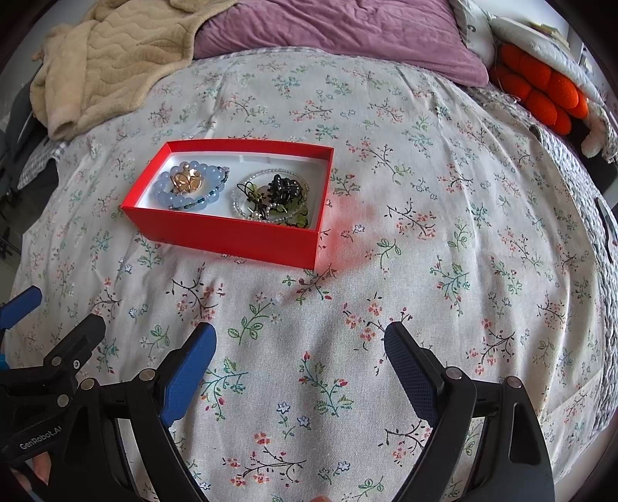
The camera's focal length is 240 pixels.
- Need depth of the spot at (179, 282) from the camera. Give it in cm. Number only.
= 19.3
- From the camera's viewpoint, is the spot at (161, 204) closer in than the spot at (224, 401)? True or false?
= false
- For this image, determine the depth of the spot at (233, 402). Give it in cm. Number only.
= 15.1
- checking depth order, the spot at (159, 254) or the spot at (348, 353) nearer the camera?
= spot at (348, 353)
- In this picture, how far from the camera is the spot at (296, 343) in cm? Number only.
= 17.1
